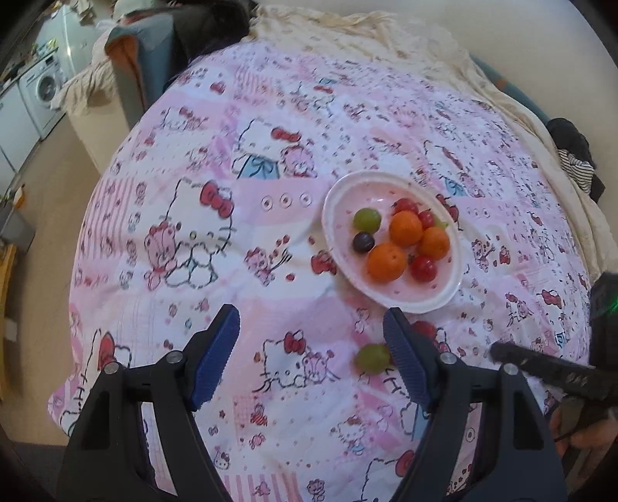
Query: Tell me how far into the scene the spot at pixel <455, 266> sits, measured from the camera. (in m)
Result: 0.267 metres
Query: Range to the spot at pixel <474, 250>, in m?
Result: 0.305 metres
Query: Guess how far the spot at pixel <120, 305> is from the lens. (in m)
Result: 0.169 metres
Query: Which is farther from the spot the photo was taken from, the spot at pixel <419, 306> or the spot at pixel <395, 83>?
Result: the spot at pixel <395, 83>
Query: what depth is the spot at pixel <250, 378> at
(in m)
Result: 0.177 metres
